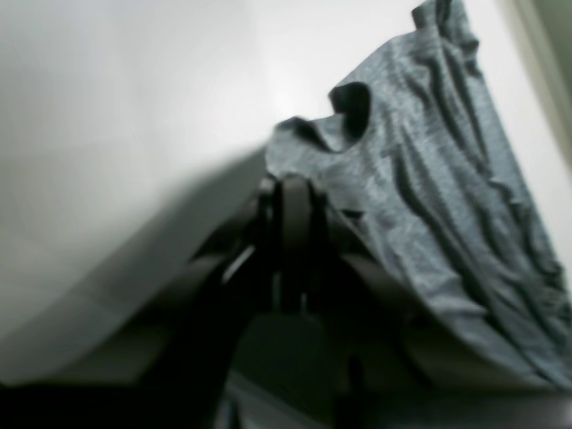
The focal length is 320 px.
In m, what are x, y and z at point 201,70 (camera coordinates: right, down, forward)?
(-0.061, -0.104, 0.233)

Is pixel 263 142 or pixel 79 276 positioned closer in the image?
pixel 79 276

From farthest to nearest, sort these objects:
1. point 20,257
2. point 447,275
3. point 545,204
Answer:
point 545,204 > point 447,275 > point 20,257

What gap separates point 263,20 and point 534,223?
0.46 meters

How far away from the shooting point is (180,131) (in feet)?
0.73

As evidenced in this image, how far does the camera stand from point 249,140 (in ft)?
0.82

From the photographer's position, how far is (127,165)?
204 mm

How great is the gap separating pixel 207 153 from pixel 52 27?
0.11 meters

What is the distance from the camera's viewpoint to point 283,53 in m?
0.27

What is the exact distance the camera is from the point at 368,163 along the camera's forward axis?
293mm

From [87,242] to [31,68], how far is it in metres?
0.10

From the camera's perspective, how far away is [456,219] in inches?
14.47

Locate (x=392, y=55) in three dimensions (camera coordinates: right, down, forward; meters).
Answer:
(0.107, -0.161, 0.328)

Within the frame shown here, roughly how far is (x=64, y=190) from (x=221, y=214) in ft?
0.31

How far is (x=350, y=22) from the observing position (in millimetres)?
314

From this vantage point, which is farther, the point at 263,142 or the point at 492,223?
the point at 492,223

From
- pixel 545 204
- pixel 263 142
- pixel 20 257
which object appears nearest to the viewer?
pixel 20 257

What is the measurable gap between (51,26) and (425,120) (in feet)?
1.09

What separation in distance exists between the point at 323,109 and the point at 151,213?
171 millimetres

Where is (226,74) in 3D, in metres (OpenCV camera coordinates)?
(-0.045, -0.105, 0.243)

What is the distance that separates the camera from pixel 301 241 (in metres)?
0.10

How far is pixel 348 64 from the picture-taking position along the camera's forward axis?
12.15 inches
